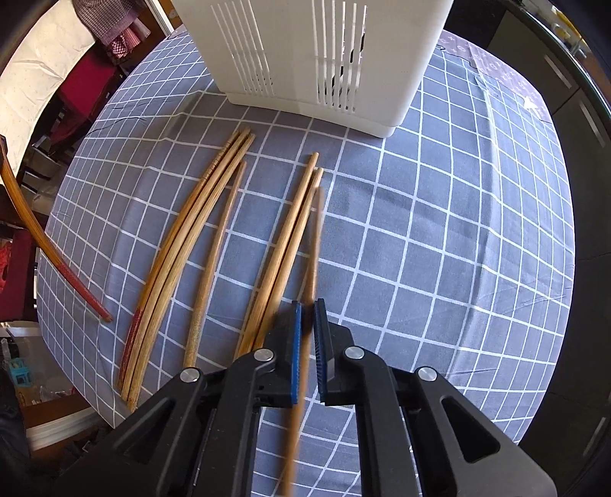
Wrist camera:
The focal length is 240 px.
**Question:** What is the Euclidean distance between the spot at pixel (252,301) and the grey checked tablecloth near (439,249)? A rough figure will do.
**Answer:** 12 cm

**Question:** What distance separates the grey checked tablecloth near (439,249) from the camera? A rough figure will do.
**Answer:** It's roughly 13 cm from the lens.

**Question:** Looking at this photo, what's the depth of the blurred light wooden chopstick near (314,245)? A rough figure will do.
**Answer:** I'd estimate 13 cm.

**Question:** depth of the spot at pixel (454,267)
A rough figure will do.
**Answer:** 13 cm or so.

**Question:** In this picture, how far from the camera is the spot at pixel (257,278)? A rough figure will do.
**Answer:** Depth: 13 cm.

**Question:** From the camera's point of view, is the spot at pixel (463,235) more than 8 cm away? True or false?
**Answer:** True

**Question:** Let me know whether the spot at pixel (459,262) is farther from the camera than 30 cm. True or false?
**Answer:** False

